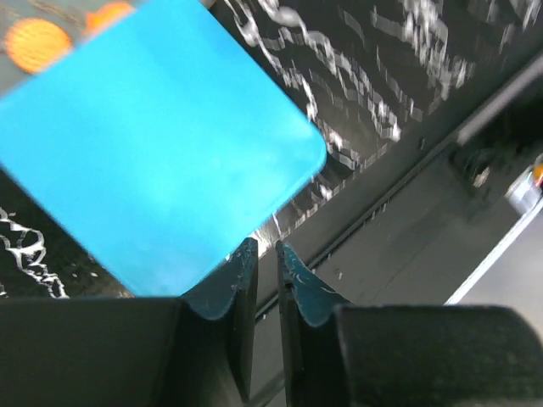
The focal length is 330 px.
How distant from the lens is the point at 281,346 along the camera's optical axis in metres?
0.302

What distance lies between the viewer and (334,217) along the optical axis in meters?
0.333

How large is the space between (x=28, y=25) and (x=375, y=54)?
332 mm

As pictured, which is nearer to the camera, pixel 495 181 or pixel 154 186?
pixel 154 186

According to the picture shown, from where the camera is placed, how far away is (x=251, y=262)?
0.379ft

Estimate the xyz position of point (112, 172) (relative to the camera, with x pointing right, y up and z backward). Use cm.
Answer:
(-11.2, 2.4, -22.9)

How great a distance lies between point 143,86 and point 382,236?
0.256m

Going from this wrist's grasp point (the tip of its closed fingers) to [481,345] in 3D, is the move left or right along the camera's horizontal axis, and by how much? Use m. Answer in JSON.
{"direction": "right", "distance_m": 0.022}

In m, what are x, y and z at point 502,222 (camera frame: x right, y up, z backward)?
(0.257, -0.018, -0.366)

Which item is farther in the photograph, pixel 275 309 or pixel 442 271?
pixel 442 271

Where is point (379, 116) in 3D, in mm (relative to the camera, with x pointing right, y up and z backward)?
(115, 97, -355)

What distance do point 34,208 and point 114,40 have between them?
0.155 metres

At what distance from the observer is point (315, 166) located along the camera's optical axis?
0.257 meters

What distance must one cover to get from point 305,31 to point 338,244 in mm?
226

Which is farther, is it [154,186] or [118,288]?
[118,288]

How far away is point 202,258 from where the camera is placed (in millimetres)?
238

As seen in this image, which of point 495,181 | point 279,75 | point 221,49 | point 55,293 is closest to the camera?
point 221,49

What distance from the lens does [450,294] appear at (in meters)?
0.342

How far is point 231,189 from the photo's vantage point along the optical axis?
244 millimetres

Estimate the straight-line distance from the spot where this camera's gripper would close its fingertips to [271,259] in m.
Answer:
0.172

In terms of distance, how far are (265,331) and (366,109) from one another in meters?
0.249

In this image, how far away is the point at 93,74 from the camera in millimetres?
232

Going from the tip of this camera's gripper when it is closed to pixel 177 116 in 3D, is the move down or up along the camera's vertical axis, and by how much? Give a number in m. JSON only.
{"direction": "up", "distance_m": 0.085}

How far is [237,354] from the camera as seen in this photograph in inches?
2.54

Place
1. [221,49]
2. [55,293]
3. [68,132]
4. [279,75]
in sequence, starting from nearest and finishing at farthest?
[68,132] → [221,49] → [55,293] → [279,75]

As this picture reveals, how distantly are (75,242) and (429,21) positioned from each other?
1.455 ft

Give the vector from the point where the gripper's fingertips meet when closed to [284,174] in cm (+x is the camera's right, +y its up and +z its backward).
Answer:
(1.1, 4.4, -10.3)
